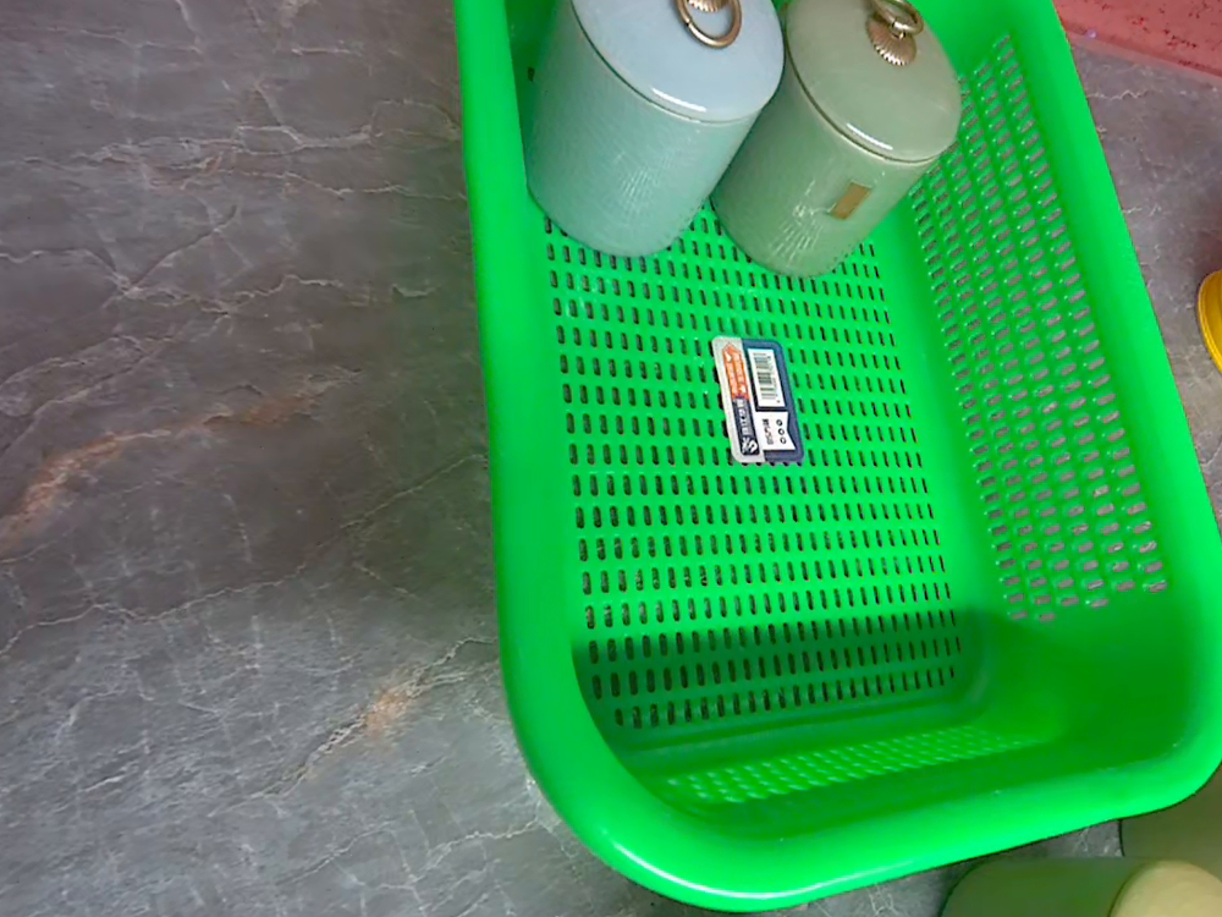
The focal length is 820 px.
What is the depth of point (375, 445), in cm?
28.5
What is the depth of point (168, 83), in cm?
29.0
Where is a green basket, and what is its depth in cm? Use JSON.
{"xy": [863, 665], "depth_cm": 34.0}
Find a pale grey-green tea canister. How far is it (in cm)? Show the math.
Position in the image: (659, 59)
Edges: (540, 50), (756, 115)
Apparent span = √((756 − 540)² + (115 − 50)²) = 226 px
Physical span ≈ 7.7 cm
Distance = focal length × physical span ÷ apparent span = 820 × 7.7 ÷ 226 = 27.9 cm
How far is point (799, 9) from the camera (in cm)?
31.0
